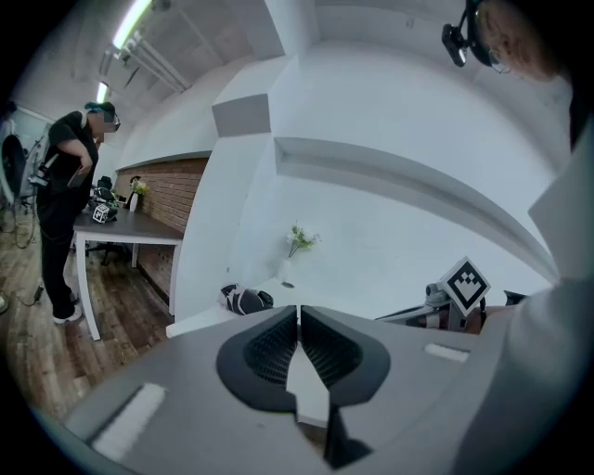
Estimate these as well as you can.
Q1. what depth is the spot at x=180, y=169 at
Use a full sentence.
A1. The camera sees the spot at x=180, y=169 at a depth of 1.116 m.

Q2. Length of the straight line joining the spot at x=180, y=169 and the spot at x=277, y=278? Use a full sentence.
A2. A string stretched from the spot at x=180, y=169 to the spot at x=277, y=278 would measure 1.491 m.

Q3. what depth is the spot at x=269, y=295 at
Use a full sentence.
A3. Measured from the camera, the spot at x=269, y=295 is 0.367 m away.

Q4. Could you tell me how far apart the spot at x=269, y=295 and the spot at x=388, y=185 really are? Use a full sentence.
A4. The direct distance between the spot at x=269, y=295 and the spot at x=388, y=185 works out to 0.772 m.

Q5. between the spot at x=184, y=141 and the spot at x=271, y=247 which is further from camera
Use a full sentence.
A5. Measured from the camera, the farther of the spot at x=184, y=141 and the spot at x=271, y=247 is the spot at x=184, y=141.

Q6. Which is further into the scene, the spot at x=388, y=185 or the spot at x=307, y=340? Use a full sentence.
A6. For the spot at x=388, y=185 versus the spot at x=307, y=340, the deeper object is the spot at x=388, y=185.

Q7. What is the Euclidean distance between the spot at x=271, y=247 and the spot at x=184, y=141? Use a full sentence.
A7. As the crow flies, the spot at x=271, y=247 to the spot at x=184, y=141 is 1.335 m.

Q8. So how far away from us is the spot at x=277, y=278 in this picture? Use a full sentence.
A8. The spot at x=277, y=278 has a depth from the camera of 0.690 m.

